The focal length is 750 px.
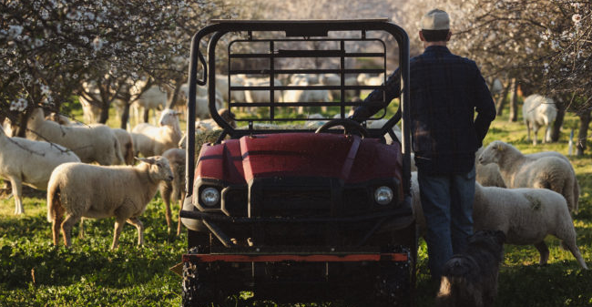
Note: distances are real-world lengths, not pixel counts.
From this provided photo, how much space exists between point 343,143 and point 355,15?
220 ft

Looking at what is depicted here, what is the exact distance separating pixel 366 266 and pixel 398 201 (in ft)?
1.71

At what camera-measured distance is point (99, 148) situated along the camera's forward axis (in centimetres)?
1798

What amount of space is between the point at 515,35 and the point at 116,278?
12.1m

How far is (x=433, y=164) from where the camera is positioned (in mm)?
6446

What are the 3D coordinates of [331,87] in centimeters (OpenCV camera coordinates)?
(31, -59, 666)

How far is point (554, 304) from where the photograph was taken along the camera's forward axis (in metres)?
6.28

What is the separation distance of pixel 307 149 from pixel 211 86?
1571 mm

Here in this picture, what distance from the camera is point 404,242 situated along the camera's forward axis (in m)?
6.26

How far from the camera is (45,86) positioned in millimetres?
6492

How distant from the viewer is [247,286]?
5486 millimetres

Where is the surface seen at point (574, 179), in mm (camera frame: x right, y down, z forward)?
(4197, 384, 11129)

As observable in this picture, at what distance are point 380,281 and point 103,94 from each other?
50.0 ft

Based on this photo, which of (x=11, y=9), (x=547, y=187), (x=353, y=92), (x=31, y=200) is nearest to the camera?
(x=11, y=9)

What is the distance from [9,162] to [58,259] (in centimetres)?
675

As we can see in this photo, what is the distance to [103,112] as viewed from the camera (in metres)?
20.7

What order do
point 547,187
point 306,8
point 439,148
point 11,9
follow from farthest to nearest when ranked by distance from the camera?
point 306,8
point 547,187
point 439,148
point 11,9

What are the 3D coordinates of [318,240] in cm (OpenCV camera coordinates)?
(16, 62, 531)

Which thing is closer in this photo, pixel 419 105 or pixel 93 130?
pixel 419 105

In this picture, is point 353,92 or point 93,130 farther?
point 353,92

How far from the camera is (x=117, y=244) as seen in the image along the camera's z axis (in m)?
10.5

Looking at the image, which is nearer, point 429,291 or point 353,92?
point 429,291

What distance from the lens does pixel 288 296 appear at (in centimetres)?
557
